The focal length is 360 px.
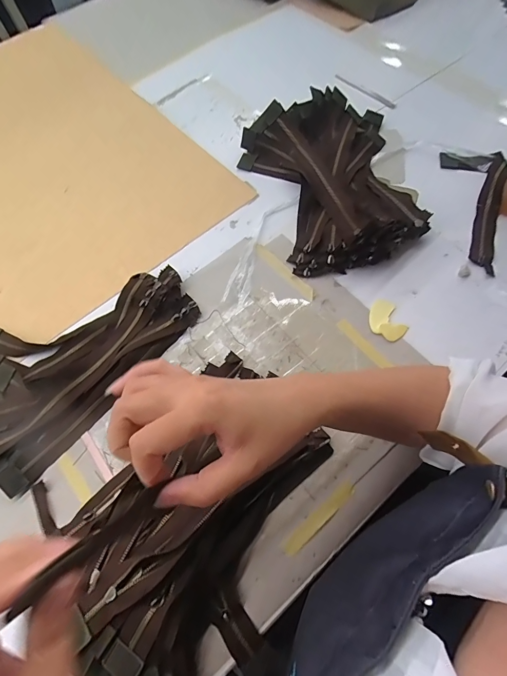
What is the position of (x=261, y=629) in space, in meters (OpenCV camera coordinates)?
(0.008, 0.297, 0.364)

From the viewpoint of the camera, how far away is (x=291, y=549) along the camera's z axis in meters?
0.391

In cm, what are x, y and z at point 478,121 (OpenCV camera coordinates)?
(42.6, -41.0, 67.8)

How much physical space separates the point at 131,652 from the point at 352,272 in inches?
19.83

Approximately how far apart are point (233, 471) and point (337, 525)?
9.61 inches

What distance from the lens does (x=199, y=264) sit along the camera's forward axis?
1.814 feet

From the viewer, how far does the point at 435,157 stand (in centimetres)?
60.3

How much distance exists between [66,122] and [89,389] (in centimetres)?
48.1

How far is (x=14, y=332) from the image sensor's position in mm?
530

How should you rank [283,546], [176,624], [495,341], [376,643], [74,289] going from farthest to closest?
[74,289], [495,341], [283,546], [176,624], [376,643]

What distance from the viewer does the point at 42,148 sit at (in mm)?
617

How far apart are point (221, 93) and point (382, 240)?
0.458m

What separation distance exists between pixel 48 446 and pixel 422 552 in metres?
0.423

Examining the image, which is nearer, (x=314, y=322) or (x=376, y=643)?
(x=376, y=643)

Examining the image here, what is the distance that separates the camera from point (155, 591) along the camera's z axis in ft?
1.103

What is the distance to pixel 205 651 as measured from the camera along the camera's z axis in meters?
0.360

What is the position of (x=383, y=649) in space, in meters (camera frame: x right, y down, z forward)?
(0.073, 0.174, 0.200)

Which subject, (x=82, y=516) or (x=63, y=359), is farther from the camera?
(x=63, y=359)

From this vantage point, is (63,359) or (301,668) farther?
(63,359)

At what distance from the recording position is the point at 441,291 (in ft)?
1.676

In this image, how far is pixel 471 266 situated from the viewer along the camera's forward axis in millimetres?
511

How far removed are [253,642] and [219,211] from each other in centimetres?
56.8

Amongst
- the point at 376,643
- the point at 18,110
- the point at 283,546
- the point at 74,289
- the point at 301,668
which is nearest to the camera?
the point at 376,643
